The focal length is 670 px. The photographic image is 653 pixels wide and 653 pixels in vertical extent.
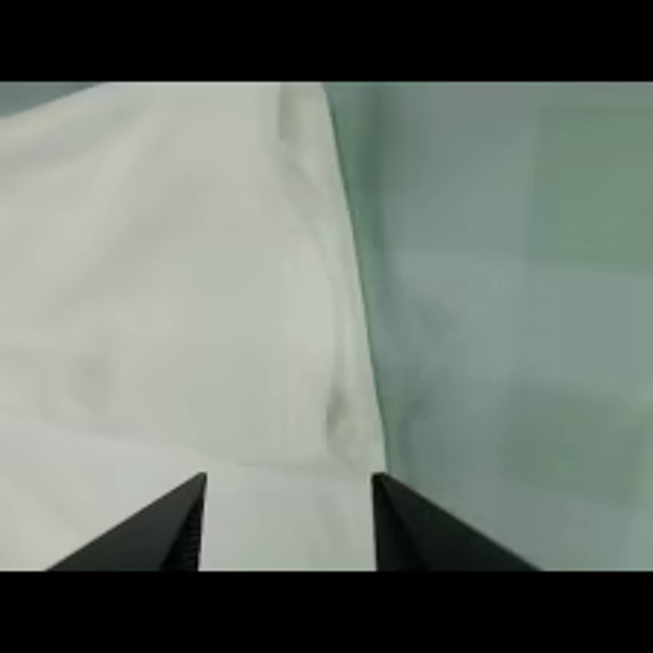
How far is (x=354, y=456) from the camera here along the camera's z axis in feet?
0.861

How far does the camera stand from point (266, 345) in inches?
9.95

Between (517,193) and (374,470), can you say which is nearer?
(517,193)

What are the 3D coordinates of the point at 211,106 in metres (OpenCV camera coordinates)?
(-0.023, -0.081, 0.212)

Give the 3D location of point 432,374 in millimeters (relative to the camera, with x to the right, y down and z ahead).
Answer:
(51, 4, 226)

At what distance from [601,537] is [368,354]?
0.328ft

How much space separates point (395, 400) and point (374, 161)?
0.287 ft

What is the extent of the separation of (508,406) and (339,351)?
60 millimetres

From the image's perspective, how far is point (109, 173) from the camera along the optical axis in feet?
0.810

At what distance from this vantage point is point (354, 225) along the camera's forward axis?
0.687 ft

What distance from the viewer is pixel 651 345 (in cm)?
18.3

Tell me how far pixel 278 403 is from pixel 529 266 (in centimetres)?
11.3

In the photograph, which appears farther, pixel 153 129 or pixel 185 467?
pixel 185 467

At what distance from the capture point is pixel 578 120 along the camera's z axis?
0.162 meters

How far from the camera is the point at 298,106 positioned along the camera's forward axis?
0.646ft

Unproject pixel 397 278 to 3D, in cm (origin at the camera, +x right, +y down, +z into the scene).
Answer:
(3.6, -2.7, 21.2)

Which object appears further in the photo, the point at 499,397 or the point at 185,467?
the point at 185,467

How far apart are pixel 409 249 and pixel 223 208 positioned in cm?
6.7

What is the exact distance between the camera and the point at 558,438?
0.703 ft

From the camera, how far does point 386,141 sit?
0.616ft

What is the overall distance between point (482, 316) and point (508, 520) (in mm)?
84
